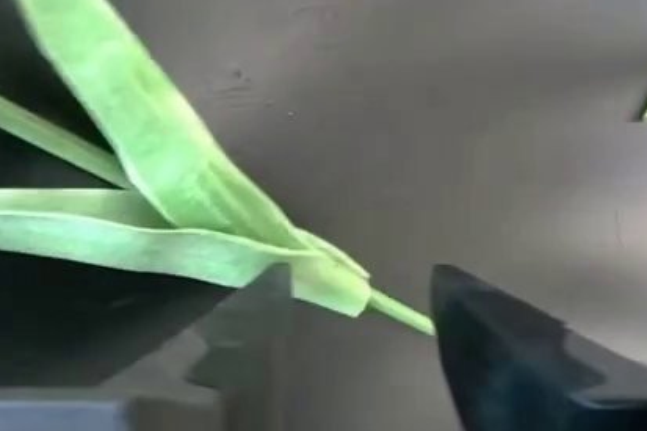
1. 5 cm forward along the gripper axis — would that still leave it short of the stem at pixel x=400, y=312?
No
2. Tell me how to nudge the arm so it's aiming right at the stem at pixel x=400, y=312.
1.4 cm right and 2.7 cm down, roughly.
